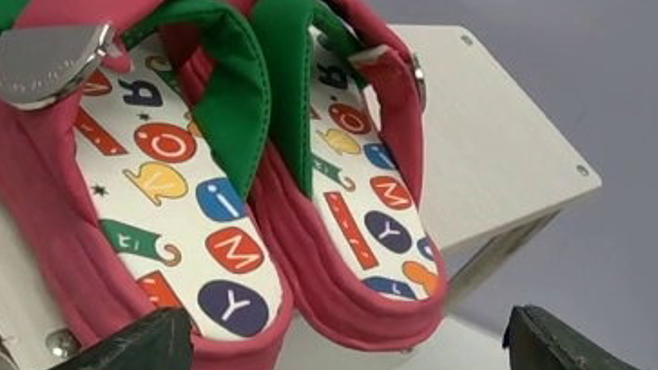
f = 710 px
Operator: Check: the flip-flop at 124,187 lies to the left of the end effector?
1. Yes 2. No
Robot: 1
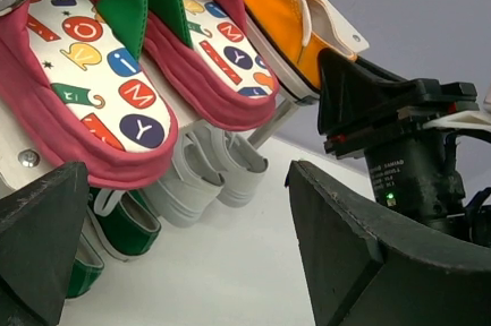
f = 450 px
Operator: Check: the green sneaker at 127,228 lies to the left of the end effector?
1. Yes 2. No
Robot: 1
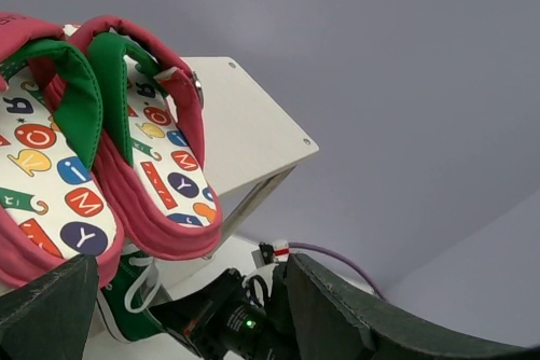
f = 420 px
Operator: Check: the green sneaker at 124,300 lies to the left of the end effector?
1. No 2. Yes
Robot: 2
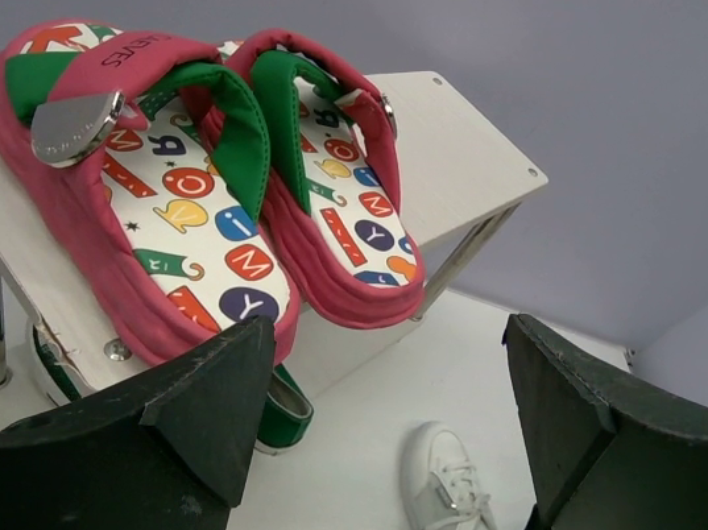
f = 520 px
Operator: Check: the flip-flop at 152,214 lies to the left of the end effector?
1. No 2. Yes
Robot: 2
